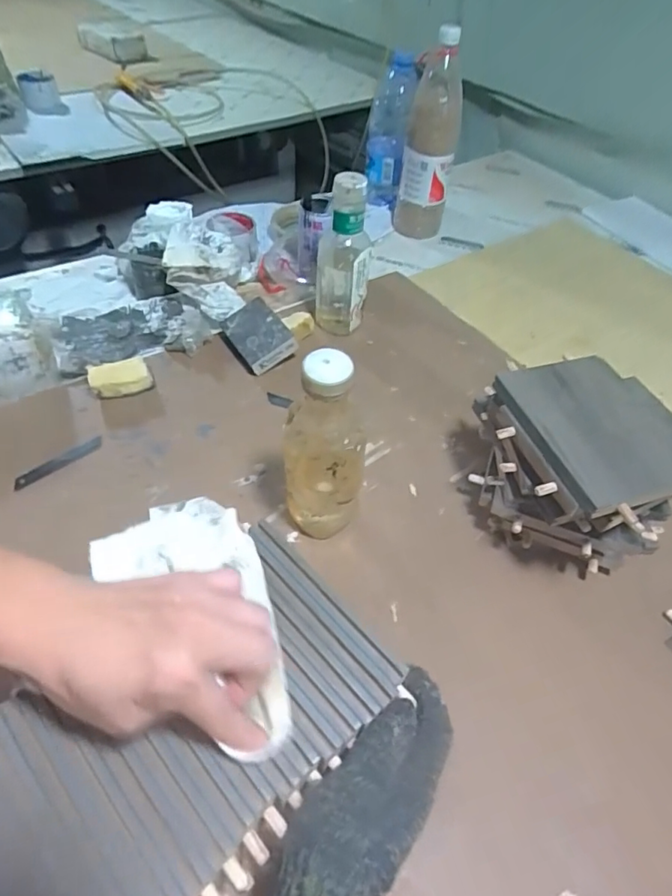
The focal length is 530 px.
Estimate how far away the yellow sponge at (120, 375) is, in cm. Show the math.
Edge pixels: (88, 385), (151, 372)
Actual size ≈ 7.6 cm
Size in the image = √((151 − 88)² + (385 − 372)²) = 64 px
Depth = focal length × actual size / size in the image = 530 × 7.6 / 64 = 62.9 cm
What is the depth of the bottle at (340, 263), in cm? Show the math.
Edge pixels: (352, 171), (335, 335)
Actual size ≈ 21.5 cm
Size in the image = √((352 − 335)² + (335 − 171)²) = 165 px
Depth = focal length × actual size / size in the image = 530 × 21.5 / 165 = 69.1 cm
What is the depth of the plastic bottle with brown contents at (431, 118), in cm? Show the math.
Edge pixels: (450, 23), (416, 239)
Actual size ≈ 36.7 cm
Size in the image = √((450 − 416)² + (239 − 23)²) = 219 px
Depth = focal length × actual size / size in the image = 530 × 36.7 / 219 = 88.8 cm
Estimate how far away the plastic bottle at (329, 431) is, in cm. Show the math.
Edge pixels: (324, 348), (324, 539)
Actual size ≈ 16.8 cm
Size in the image = 539 − 348 = 191 px
Depth = focal length × actual size / size in the image = 530 × 16.8 / 191 = 46.6 cm
